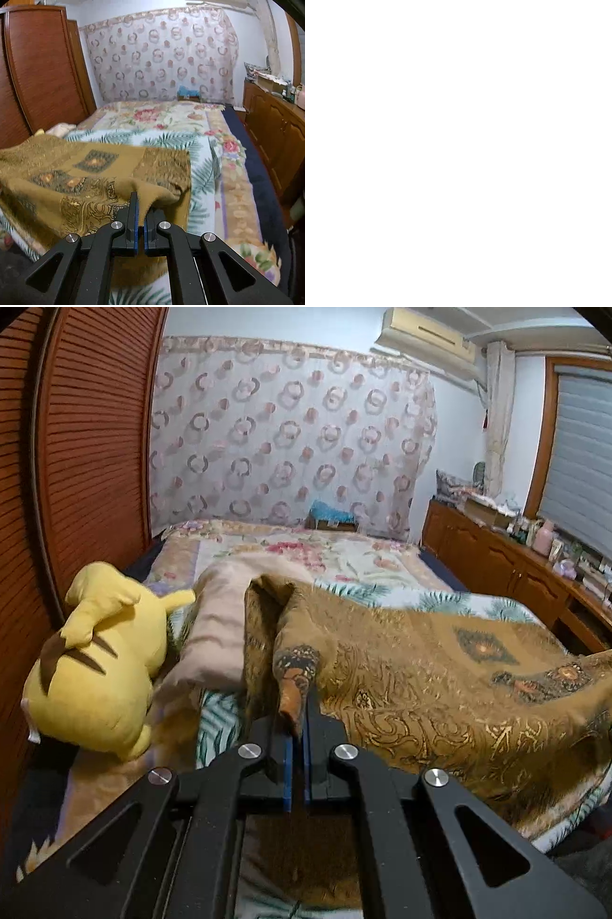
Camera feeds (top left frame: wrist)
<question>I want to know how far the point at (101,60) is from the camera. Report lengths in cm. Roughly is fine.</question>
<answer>190 cm</answer>
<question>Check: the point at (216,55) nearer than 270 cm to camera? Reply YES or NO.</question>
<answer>YES</answer>
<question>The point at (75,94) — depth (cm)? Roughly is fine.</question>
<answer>121 cm</answer>
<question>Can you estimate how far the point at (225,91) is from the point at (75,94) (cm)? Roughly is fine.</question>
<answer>194 cm</answer>
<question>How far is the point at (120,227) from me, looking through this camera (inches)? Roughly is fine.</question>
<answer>3 in</answer>
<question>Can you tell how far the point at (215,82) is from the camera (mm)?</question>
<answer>1805 mm</answer>
